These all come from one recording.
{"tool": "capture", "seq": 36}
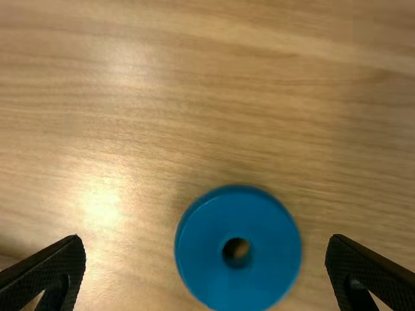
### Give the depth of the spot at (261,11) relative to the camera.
About 14.4 centimetres

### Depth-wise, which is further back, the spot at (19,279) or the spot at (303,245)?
The spot at (303,245)

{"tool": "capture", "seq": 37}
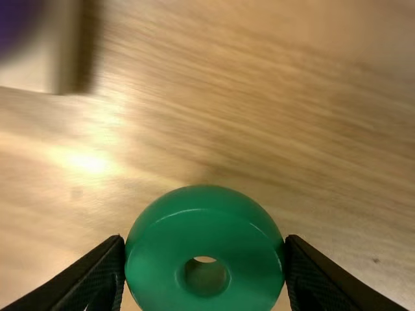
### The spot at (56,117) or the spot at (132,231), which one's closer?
The spot at (132,231)

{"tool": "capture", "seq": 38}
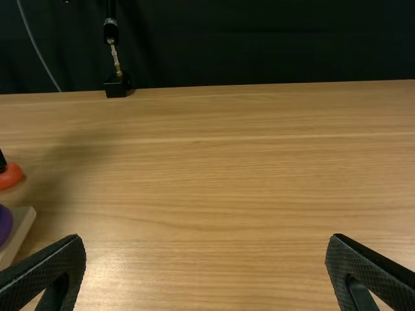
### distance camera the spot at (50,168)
About 37.9 centimetres

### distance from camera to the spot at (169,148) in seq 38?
About 40.3 centimetres

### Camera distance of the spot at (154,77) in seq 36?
About 14.7 centimetres

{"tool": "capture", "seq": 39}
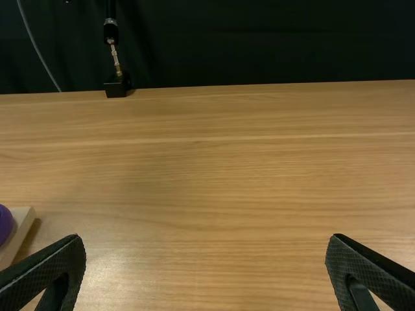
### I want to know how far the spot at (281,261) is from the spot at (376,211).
About 13.5 centimetres

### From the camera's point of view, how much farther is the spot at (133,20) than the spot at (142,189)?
About 30.4 centimetres

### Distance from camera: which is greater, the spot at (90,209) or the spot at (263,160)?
The spot at (263,160)

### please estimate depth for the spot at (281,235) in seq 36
About 12.2 centimetres

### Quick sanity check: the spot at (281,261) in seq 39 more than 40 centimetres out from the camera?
No

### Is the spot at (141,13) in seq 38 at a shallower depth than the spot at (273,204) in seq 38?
No

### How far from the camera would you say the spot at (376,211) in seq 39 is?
About 28.3 centimetres

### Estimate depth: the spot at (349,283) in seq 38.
About 8.1 centimetres

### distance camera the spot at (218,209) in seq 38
About 29.7 centimetres

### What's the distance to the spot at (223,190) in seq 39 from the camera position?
About 32.1 centimetres

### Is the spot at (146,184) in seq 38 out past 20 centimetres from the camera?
Yes

